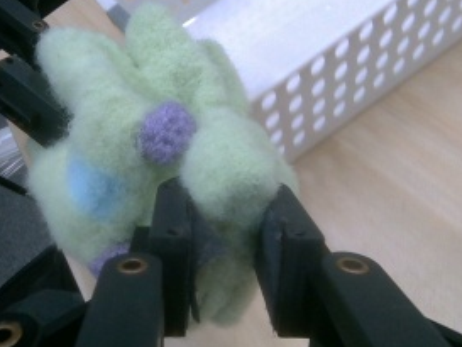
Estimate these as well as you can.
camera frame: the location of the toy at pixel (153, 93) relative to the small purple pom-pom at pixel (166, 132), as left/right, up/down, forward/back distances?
Left: 0.004 m, up: 0.012 m, forward: 0.010 m
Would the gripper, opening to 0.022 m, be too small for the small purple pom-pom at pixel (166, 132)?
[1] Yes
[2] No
2
